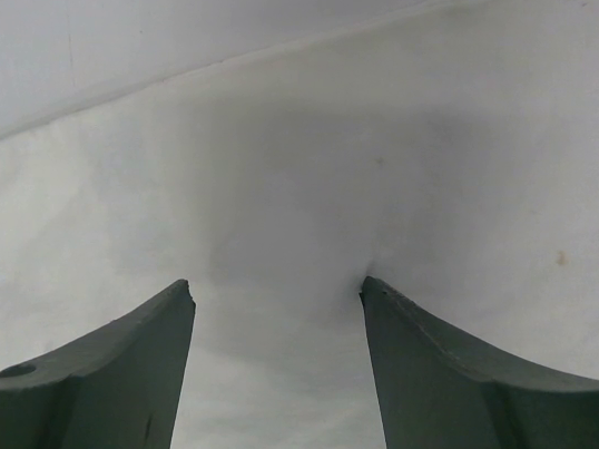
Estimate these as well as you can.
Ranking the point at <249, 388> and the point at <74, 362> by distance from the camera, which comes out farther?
the point at <249, 388>
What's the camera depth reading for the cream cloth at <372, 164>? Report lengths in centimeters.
14.1 centimeters
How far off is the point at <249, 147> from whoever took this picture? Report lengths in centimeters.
15.0 centimeters
